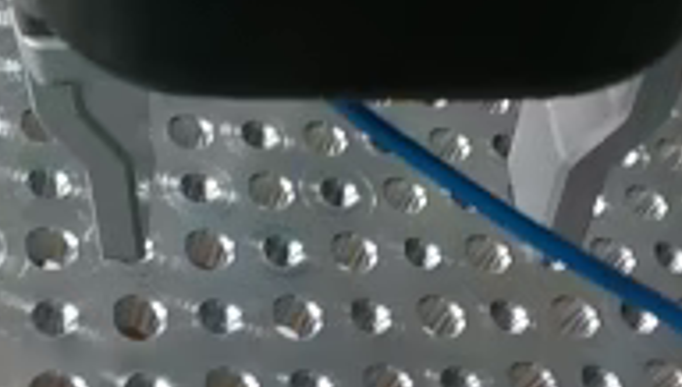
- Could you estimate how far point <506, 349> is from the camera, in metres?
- That's 0.202 m.
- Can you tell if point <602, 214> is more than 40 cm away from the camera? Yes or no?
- No
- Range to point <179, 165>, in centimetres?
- Estimated at 20.5 cm.
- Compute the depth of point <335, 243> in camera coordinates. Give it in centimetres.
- Depth: 20.6 cm.
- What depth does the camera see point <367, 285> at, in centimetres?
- Depth: 20.1 cm.
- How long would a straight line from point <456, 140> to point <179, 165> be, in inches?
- Straight line: 2.5 in.
